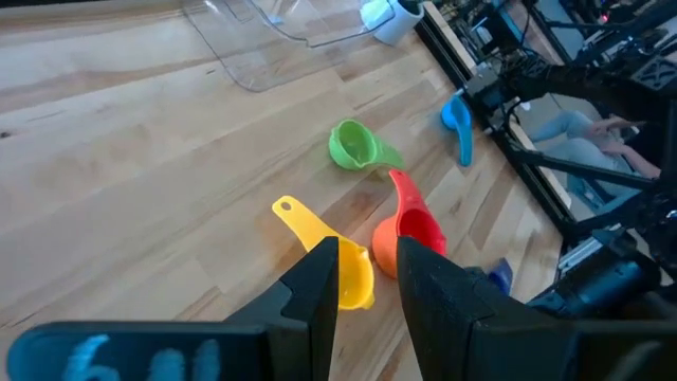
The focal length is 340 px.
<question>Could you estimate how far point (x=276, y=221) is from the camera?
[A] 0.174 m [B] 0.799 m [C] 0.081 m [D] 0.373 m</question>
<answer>D</answer>
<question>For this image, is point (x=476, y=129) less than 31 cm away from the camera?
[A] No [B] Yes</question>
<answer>A</answer>
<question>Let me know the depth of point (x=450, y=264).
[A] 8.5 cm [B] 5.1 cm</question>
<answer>A</answer>
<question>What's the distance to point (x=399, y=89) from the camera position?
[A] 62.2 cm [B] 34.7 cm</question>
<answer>A</answer>
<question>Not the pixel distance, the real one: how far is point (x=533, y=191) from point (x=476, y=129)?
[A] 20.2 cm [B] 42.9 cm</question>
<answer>A</answer>
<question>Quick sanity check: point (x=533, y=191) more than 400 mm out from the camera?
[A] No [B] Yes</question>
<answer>B</answer>
